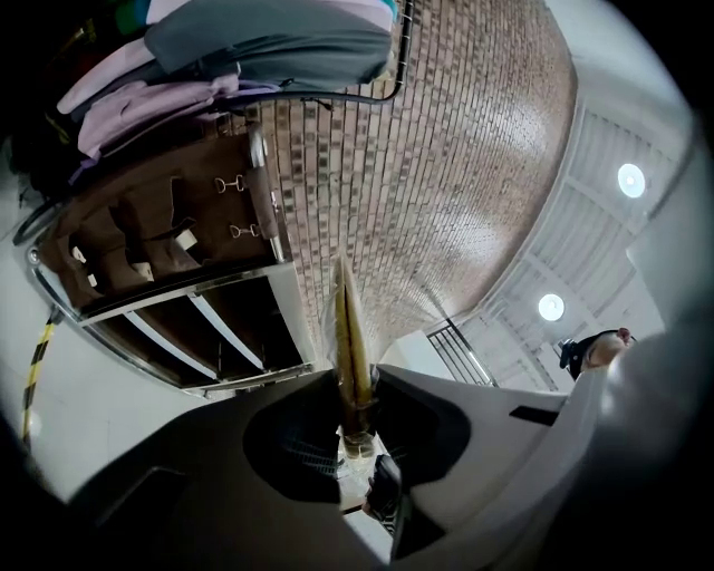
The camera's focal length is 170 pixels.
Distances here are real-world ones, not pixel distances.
### Distance between point (450,251) and point (445,331) please
2.32 m

### Work out how much farther point (492,268) lies from the camera than point (386,299) does.
0.76 m

### Which has more distance from the camera: point (450,251) or point (269,212)?
point (450,251)

### Which is the more faraway one, point (445,331) or point (291,214)?
point (445,331)

### Estimate the camera's range to point (491,311).
3.54 m

